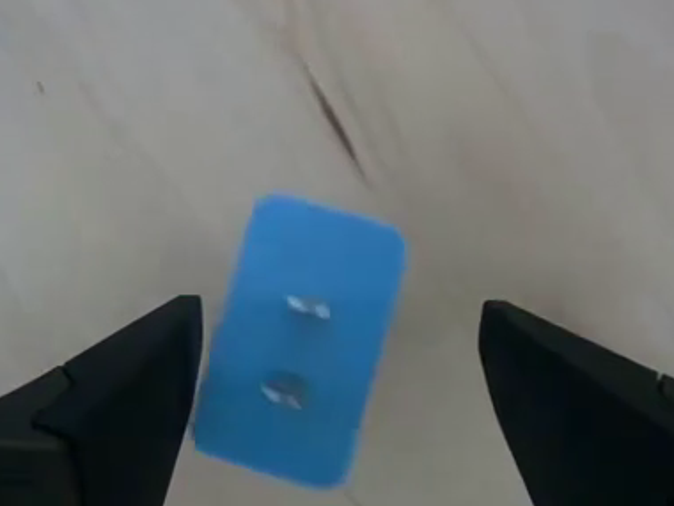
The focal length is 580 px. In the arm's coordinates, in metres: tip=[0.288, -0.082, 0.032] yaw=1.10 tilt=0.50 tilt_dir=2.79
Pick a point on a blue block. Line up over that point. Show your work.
Blue block: at (298, 338)
Spot straight below the gripper: (338, 322)
Error right in the picture ≈ -0.007 m
Error up in the picture ≈ -0.002 m
Picture right, in the arm's axes = (cos(yaw), sin(yaw)) = (cos(1.10), sin(1.10)) = (0.454, 0.891)
Picture up, in the arm's axes = (-sin(yaw), cos(yaw)) = (-0.891, 0.454)
Move = error right × picture right + error up × picture up = -0.007 × (0.454, 0.891) + (-0.002) × (-0.891, 0.454) = (-0.001, -0.007) m
New position = tip + move = (0.288, -0.082) + (-0.001, -0.007) = (0.287, -0.089) m
Distance to move = √((-0.001)² + (-0.007)²) = 0.007 m
Already lined up (within 0.02 m)? 0.007 < 0.02, so yes
